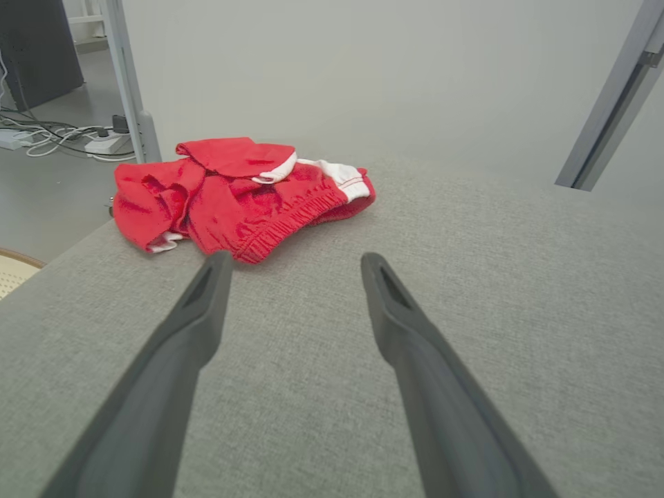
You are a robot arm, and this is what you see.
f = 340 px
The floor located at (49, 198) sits 107.2 cm from the camera.
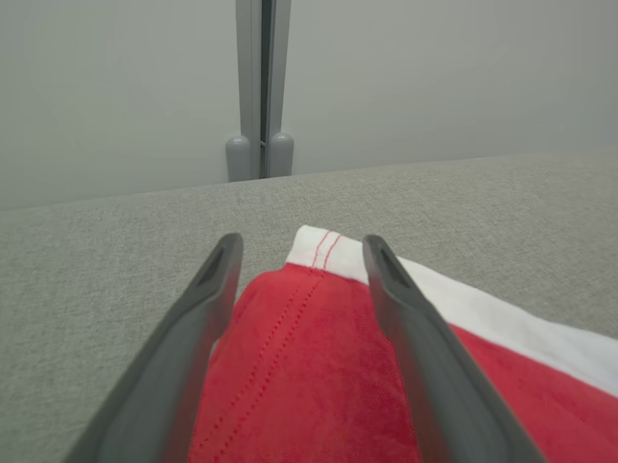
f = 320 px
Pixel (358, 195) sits 23.1 cm from the camera.
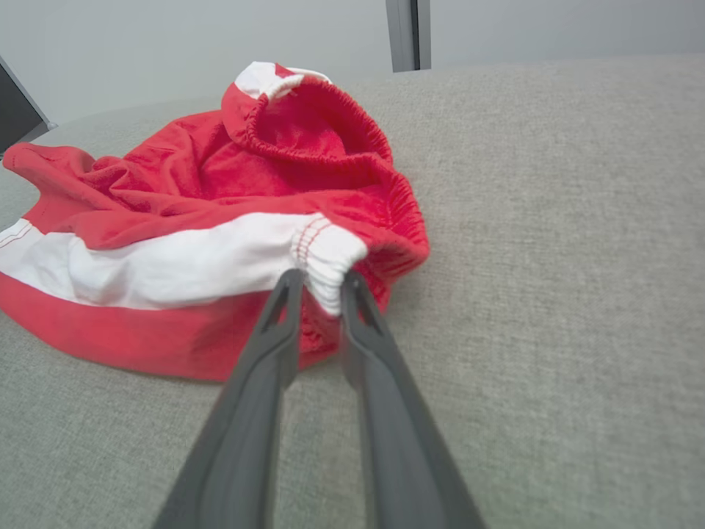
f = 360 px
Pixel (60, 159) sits 20.5 cm from the camera.
